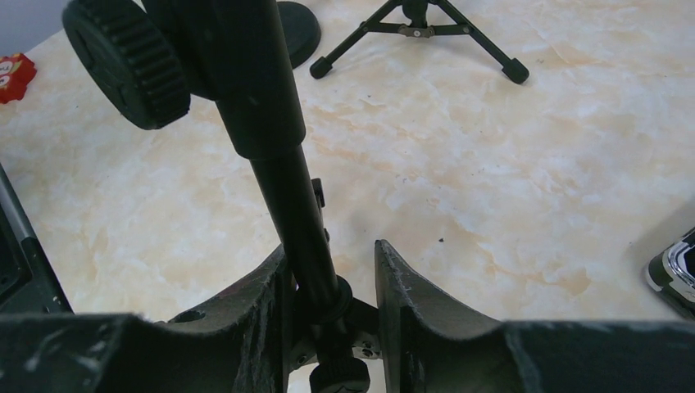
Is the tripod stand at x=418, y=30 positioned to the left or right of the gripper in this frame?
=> right
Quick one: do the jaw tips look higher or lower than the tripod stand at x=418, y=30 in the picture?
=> lower
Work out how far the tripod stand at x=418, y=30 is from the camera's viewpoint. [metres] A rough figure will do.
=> 0.34 metres
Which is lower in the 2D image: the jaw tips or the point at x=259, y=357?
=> the point at x=259, y=357
